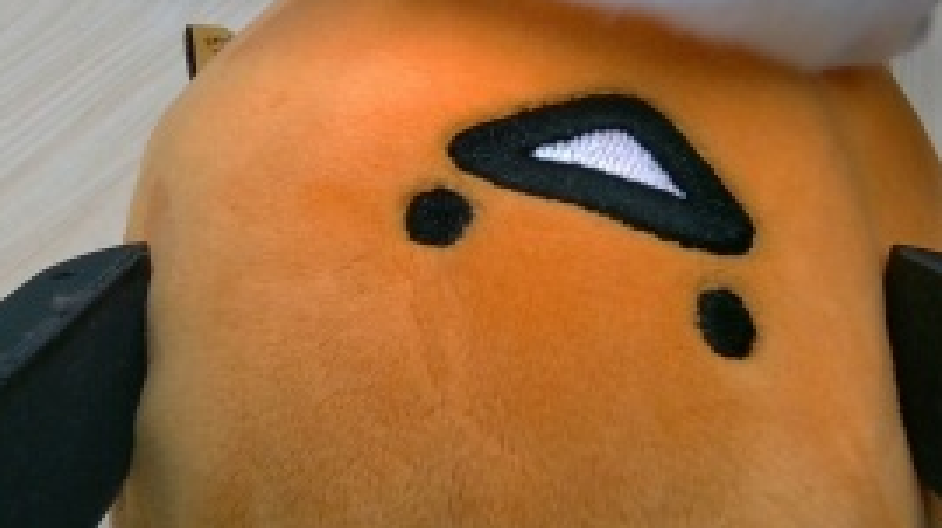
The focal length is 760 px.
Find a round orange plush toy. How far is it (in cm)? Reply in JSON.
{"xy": [520, 222], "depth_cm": 7.2}
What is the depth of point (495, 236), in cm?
7.2
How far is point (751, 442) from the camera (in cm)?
6.7
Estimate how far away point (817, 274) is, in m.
0.075
